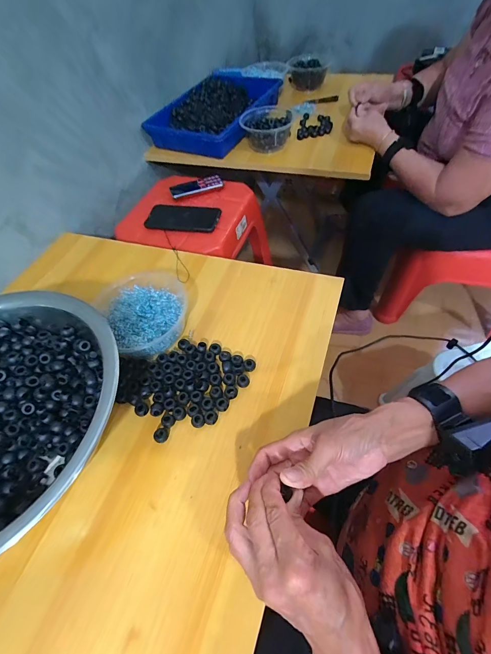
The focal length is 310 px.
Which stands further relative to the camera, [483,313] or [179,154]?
[483,313]

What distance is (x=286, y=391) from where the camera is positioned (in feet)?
1.307

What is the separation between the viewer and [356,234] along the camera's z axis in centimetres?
79.5

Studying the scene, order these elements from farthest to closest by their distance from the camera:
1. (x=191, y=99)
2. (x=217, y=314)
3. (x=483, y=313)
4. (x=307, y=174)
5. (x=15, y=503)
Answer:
(x=483, y=313) > (x=191, y=99) > (x=307, y=174) > (x=217, y=314) > (x=15, y=503)

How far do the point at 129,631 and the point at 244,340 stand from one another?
33.8 cm

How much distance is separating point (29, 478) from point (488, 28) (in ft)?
3.189

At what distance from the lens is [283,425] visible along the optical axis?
367 millimetres

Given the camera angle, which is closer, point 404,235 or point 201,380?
point 201,380

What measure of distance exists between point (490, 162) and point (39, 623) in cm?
90.5

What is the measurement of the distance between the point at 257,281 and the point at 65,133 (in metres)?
0.466

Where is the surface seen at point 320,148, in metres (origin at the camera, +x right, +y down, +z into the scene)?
(0.176, -0.411, 0.727)

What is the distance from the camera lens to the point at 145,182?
848 millimetres

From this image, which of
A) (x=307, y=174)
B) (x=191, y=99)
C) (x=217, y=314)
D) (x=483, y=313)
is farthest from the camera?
(x=483, y=313)

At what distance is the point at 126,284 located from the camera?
1.580 ft

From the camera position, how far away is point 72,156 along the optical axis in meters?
0.629

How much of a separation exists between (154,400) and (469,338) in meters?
0.989

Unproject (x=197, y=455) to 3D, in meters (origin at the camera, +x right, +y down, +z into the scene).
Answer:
(-0.058, 0.158, 0.365)

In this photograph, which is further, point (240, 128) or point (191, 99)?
point (191, 99)

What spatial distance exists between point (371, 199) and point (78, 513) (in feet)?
2.587

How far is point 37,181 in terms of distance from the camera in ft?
1.910

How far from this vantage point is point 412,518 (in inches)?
10.78

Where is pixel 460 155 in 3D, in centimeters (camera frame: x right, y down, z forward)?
(39.3, -31.0, 56.5)

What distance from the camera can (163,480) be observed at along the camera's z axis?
0.348 m
